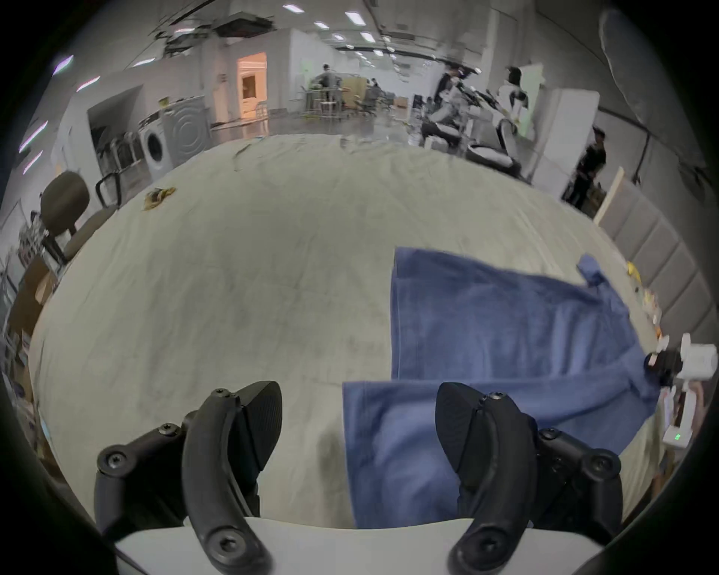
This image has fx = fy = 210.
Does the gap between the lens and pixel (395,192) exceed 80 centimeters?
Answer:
no
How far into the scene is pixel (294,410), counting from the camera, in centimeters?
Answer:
13.8 centimeters
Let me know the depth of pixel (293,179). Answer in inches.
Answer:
14.6 inches
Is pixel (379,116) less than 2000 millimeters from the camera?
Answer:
no
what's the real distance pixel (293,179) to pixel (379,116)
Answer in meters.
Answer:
6.213 meters
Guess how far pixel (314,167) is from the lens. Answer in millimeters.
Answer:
416 millimeters
